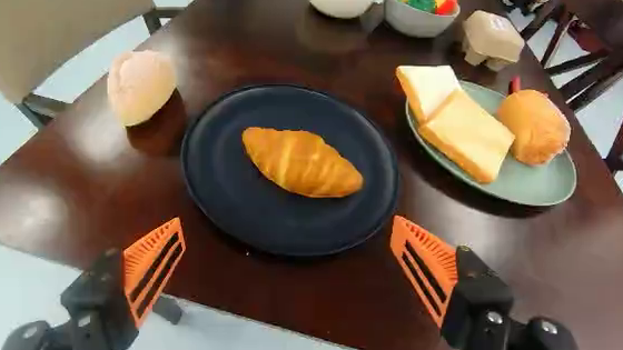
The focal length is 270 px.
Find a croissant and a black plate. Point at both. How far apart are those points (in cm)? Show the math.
Croissant: pixel (295, 159), depth ≈ 27.3 cm
Black plate: pixel (280, 222), depth ≈ 26.8 cm
Difference across the image ≈ 6.6 cm
Depth difference = 27.3 − 26.8 = 0.5 cm
Total distance = √(difference across the image² + depth difference²) = √(6.6² + 0.5²) = 6.6 cm
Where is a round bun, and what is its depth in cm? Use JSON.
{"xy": [537, 123], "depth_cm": 36.5}
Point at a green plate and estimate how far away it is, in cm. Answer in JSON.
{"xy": [545, 185], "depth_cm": 35.7}
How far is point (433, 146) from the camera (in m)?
0.360
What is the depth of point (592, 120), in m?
1.923
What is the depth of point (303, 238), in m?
0.258
